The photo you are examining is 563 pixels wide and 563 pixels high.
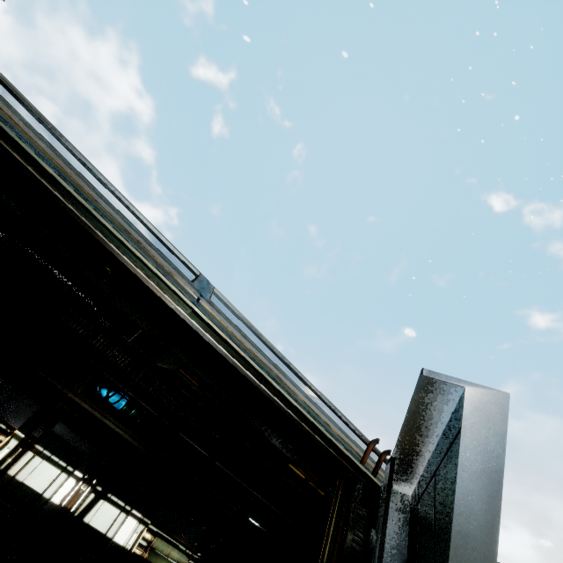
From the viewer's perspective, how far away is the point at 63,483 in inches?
265

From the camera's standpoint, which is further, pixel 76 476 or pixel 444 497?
pixel 76 476

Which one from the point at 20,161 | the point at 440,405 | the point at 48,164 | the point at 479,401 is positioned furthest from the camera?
the point at 20,161

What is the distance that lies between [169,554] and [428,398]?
389 inches

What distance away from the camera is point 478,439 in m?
1.02

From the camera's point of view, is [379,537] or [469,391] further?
[379,537]

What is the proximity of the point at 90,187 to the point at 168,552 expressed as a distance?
9.74 metres

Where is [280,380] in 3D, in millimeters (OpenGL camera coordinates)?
(-10, -742, -2111)

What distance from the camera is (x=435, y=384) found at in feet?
3.71

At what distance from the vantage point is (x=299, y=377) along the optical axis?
3242 mm

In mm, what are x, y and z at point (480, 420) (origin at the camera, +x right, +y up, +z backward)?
(730, -508, -1031)

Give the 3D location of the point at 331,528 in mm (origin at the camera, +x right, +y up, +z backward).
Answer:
(324, -1608, -1834)

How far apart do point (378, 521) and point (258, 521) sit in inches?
418

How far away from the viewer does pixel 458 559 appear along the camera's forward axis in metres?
0.94

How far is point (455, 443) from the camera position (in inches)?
42.5

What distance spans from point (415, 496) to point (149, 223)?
2.87m

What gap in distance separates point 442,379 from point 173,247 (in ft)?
7.87

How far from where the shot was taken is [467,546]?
3.09 ft

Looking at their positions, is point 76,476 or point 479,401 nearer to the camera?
point 479,401

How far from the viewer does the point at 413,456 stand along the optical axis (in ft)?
4.99

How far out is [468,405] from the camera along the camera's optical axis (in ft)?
3.45

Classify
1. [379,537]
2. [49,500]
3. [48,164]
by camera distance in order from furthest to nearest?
[49,500]
[48,164]
[379,537]

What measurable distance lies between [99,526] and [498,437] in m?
9.49
